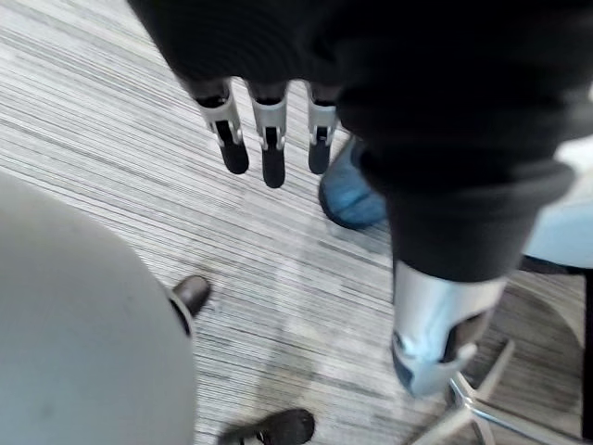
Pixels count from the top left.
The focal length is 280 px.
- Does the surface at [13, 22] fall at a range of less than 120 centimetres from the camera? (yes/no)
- Yes
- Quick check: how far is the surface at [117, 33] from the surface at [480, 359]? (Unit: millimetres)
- The surface at [117, 33] and the surface at [480, 359] are 1100 millimetres apart.
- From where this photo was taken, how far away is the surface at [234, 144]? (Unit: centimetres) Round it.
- The distance between the lens and the surface at [234, 144] is 15 centimetres.
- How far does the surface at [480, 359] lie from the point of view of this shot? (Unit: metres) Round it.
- Measured from the camera, the surface at [480, 359] is 0.70 metres away.
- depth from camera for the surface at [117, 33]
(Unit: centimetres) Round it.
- In camera coordinates, the surface at [117, 33] has a depth of 57 centimetres.
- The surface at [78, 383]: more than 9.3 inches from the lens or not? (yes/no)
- No
